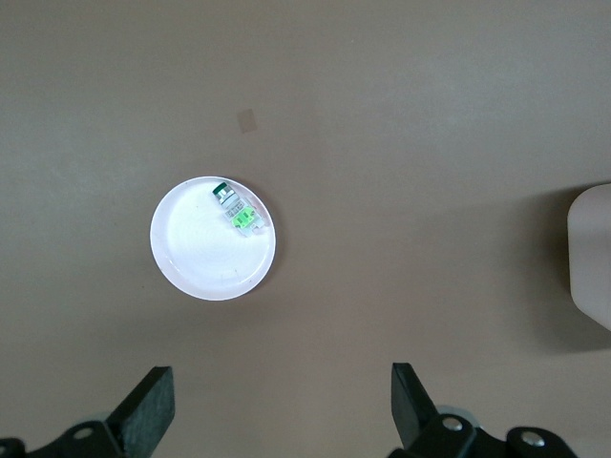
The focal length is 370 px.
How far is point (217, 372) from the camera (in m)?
0.593
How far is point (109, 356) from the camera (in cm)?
59.5
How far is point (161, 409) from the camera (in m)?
0.138
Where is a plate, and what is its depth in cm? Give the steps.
Location: (204, 257)
Edges: (150, 238), (275, 238)
Size in the image = 275 − 150 = 125 px
True size ≈ 18.5 cm
Distance = focal length × true size / size in the image = 370 × 18.5 / 125 = 54.8 cm
